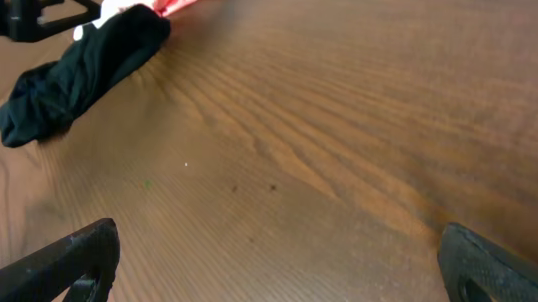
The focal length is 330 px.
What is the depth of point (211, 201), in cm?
28.5
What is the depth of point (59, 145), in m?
0.485
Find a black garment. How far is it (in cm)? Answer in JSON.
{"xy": [58, 89], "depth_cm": 48.9}
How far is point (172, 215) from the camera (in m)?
0.299
